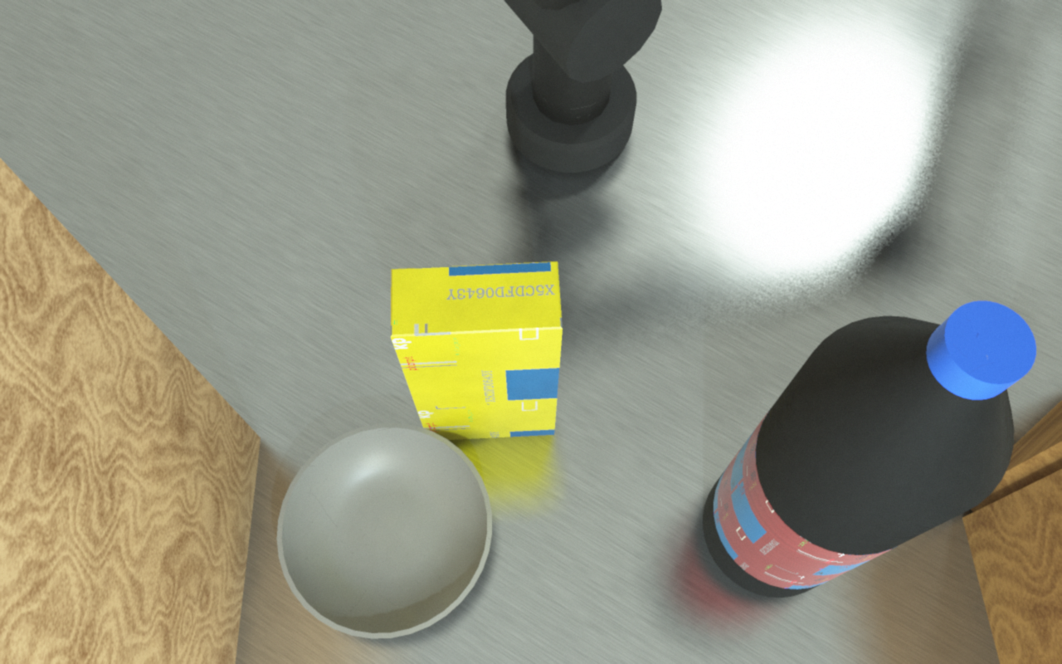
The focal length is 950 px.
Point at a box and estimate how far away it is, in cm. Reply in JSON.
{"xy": [479, 347], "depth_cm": 47.6}
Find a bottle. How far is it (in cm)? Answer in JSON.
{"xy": [870, 447], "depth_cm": 35.8}
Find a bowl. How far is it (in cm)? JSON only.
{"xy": [384, 530], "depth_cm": 59.7}
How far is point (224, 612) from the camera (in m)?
0.551
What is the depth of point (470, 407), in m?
0.563
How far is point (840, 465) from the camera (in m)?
0.371
